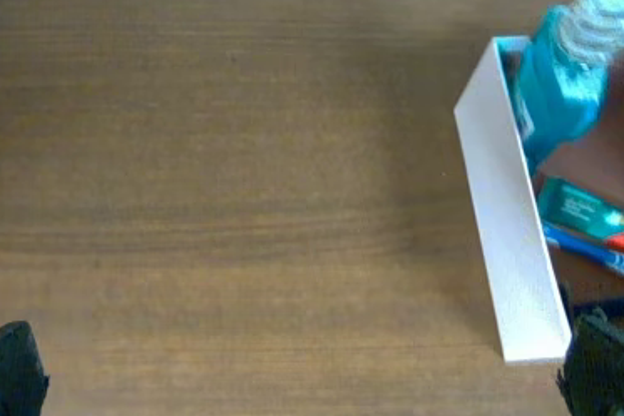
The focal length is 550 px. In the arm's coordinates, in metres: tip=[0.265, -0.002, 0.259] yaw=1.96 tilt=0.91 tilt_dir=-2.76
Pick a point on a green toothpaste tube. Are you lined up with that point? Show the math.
Green toothpaste tube: pixel (571, 208)
Going straight down, the gripper lands at: (297, 401)
Offset right in the image ≈ 0.193 m
Offset up in the image ≈ 0.128 m
Image right, in the arm's axes = (cos(yaw), sin(yaw)) = (cos(1.96), sin(1.96)) = (-0.379, 0.925)
Image up, in the arm's axes = (-sin(yaw), cos(yaw)) = (-0.925, -0.379)
Move = offset right × image right + offset up × image up = 0.193 × (-0.379, 0.925) + 0.128 × (-0.925, -0.379) = (-0.192, 0.130) m
New position = tip + move = (0.265, -0.002) + (-0.192, 0.130) = (0.073, 0.128) m
Distance to move = √((-0.192)² + 0.130²) = 0.232 m
Lined up (within 0.02 m)? 0.232 ≥ 0.02, so no
